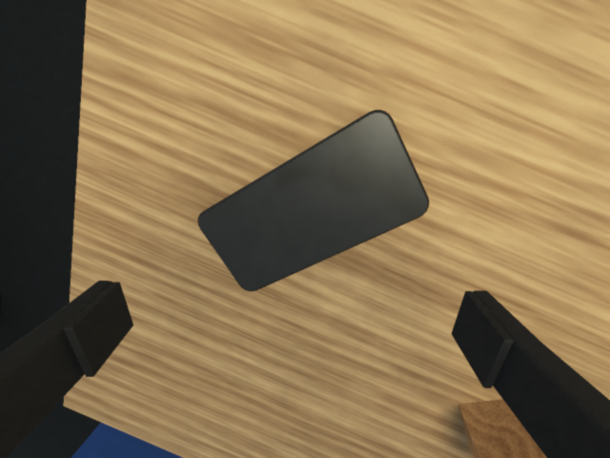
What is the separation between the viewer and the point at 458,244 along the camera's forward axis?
184mm

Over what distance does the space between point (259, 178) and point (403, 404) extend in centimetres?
22.5

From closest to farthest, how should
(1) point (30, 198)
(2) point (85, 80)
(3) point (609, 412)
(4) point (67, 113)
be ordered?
(3) point (609, 412) → (2) point (85, 80) → (4) point (67, 113) → (1) point (30, 198)

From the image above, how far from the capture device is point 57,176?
1082mm

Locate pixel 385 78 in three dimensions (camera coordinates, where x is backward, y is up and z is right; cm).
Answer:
(-15.8, 8.6, 4.6)

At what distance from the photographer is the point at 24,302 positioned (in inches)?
53.54

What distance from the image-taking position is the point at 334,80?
0.532 ft

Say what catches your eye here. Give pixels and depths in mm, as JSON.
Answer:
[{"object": "phone", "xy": [317, 203], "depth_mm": 181}, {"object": "block", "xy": [497, 431], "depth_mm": 203}]

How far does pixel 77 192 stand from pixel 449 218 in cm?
27.4

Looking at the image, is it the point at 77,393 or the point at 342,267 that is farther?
the point at 77,393

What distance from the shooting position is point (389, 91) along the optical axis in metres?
0.160

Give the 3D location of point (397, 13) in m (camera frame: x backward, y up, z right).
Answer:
(-0.147, 0.114, 0.049)

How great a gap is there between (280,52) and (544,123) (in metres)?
0.154

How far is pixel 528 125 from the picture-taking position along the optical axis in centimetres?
15.5

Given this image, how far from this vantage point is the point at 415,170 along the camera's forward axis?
166 mm

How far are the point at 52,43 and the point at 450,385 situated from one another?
1382 mm

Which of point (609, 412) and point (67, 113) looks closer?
point (609, 412)

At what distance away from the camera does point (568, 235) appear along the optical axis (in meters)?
0.172
